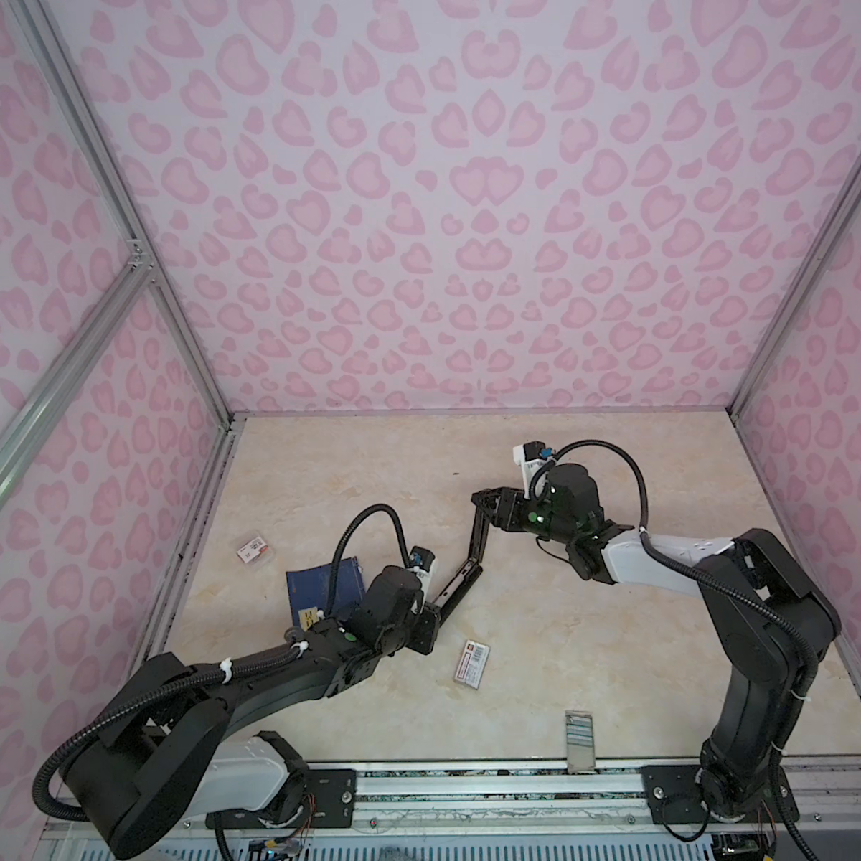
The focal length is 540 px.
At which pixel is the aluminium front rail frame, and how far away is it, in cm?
(430, 813), 73.8 cm
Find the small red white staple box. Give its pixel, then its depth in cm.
(255, 548), 97.2 cm
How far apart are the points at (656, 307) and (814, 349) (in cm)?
30.3
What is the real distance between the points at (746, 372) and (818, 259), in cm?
28.6
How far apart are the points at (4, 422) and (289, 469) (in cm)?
51.0
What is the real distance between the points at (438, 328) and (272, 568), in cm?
56.7
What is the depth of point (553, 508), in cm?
77.7
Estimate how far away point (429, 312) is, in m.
1.07
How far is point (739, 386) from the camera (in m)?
1.22
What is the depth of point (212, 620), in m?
0.92
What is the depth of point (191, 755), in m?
0.42
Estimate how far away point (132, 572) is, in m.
0.94
